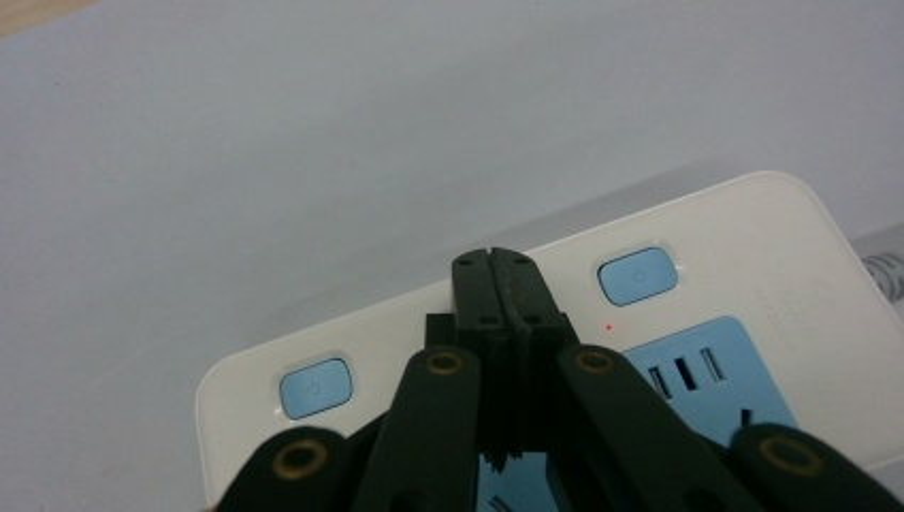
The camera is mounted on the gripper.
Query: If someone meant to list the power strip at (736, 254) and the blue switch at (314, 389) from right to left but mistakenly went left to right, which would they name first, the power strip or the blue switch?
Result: The blue switch
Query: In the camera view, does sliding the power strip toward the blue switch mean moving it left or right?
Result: Left
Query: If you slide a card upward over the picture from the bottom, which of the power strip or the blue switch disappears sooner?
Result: The blue switch
